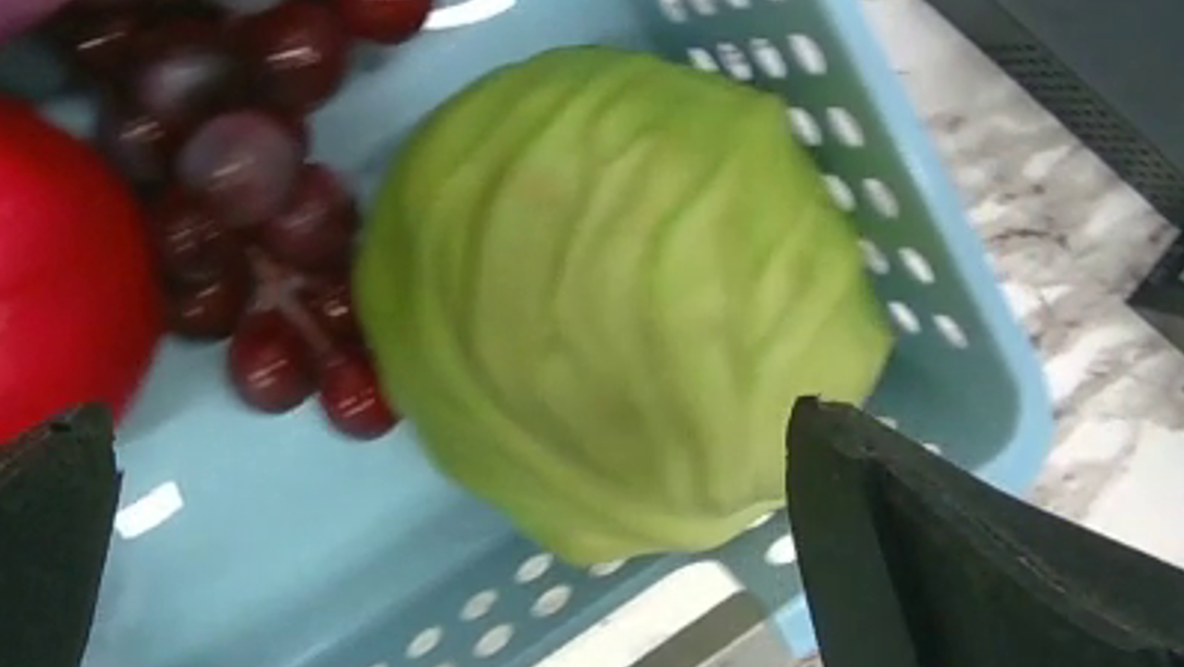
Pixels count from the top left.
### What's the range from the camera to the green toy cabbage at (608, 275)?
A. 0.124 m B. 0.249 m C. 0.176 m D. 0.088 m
C. 0.176 m

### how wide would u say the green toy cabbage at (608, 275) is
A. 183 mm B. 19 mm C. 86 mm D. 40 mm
C. 86 mm

